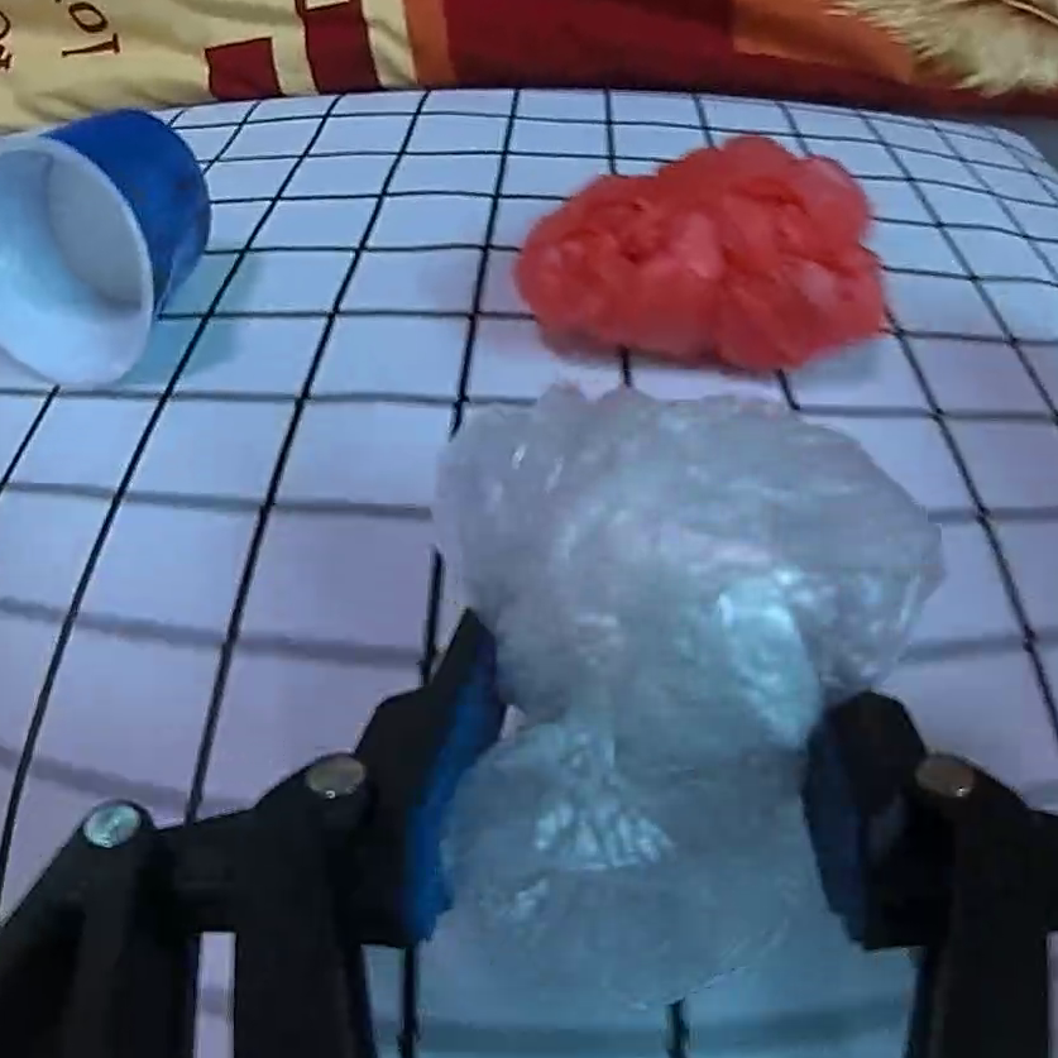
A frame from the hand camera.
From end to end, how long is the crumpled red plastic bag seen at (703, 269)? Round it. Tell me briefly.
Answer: 4 inches.
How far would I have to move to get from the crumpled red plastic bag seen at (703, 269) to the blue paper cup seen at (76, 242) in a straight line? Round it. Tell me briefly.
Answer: roughly 8 inches
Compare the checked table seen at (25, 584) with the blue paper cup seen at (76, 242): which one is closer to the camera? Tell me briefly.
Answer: the checked table
